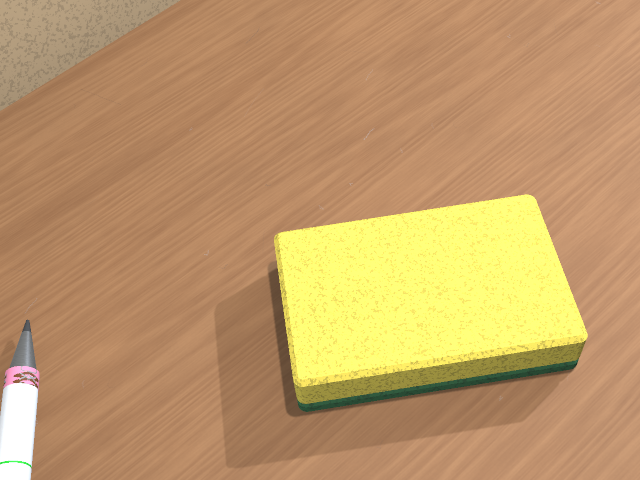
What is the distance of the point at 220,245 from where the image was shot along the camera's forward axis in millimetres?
371

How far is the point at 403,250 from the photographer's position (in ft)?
1.095

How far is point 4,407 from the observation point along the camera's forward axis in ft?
1.042

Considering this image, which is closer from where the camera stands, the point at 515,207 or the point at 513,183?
the point at 515,207

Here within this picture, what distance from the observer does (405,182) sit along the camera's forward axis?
0.386 meters

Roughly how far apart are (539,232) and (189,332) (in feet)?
0.482

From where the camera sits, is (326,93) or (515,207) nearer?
(515,207)

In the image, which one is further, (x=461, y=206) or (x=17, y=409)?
(x=461, y=206)

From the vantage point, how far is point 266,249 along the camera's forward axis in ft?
1.208

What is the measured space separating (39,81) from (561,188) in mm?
268

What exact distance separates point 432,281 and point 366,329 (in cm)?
3.3

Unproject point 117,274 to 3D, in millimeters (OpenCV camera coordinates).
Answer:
(-88, 15, 365)

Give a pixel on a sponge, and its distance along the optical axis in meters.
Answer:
(425,303), 0.319 meters

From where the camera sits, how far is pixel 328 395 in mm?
312

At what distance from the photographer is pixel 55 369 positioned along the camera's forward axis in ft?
1.114

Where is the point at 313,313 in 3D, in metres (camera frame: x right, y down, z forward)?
(-0.002, 0.028, 0.319)

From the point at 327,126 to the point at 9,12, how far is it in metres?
0.161

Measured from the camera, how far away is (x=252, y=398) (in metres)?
0.326
